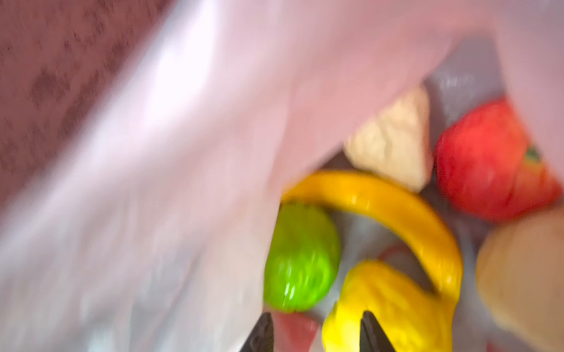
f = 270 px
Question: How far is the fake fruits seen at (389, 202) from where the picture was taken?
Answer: 17.0 cm

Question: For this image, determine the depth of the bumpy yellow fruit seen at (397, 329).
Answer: 13.2 cm

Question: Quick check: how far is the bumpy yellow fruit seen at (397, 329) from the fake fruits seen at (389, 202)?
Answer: 7.1 cm

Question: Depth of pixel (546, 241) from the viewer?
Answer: 11.2 cm

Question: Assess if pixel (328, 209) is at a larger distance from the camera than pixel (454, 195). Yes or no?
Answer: yes

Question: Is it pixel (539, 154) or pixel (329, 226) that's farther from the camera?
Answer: pixel (329, 226)

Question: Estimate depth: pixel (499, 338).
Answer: 15.4 cm

